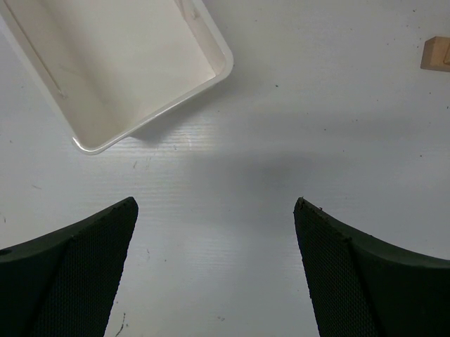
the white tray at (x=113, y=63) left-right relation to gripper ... Left
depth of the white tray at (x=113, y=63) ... 296 mm
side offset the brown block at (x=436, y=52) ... Right: 227 mm
